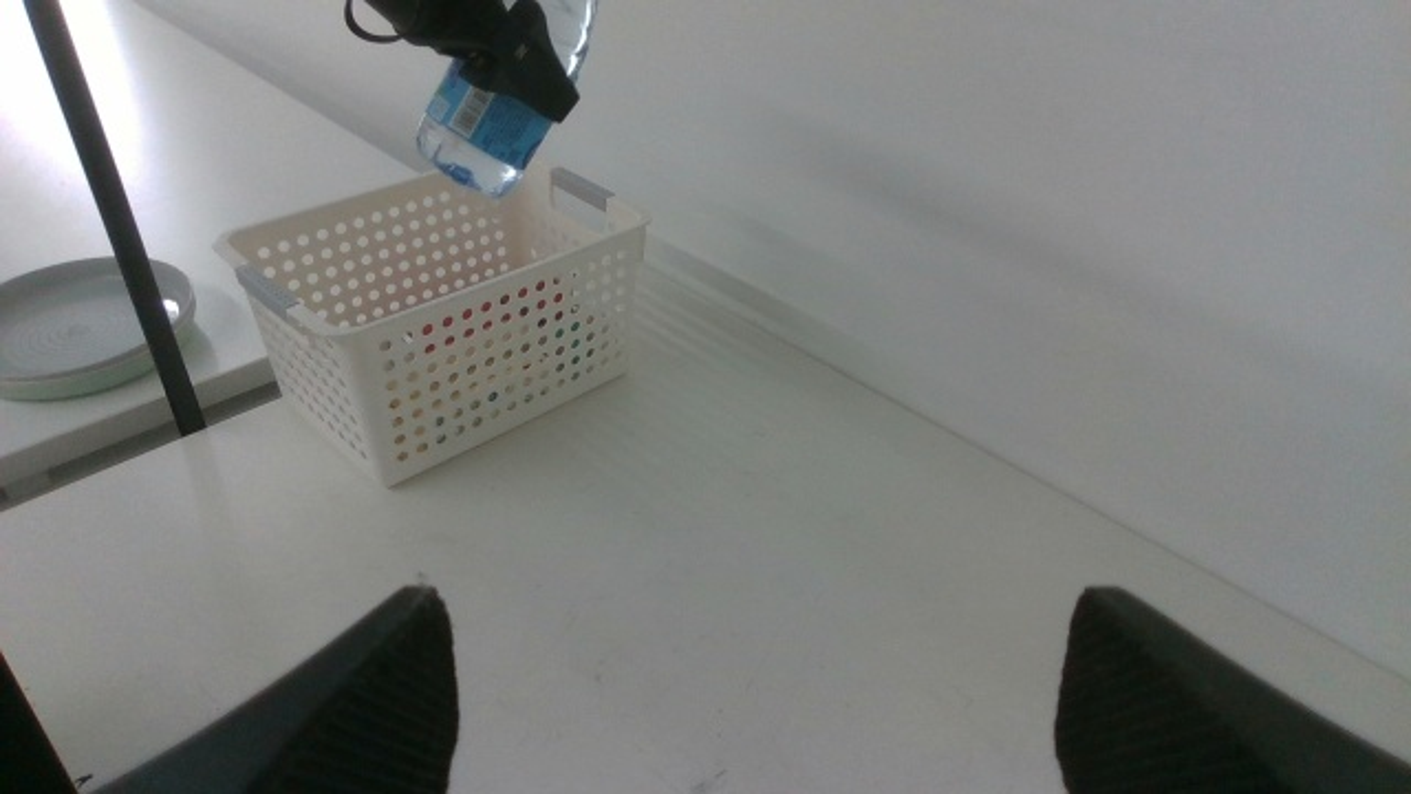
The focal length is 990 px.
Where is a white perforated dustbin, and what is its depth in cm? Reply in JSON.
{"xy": [442, 320], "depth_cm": 66.0}
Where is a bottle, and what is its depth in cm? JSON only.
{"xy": [486, 133], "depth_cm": 55.2}
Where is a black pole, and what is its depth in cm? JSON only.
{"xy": [122, 221], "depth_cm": 63.5}
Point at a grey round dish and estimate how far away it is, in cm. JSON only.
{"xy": [78, 327], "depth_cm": 82.2}
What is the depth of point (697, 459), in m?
0.748
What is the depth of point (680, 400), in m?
0.809
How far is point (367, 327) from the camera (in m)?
0.616
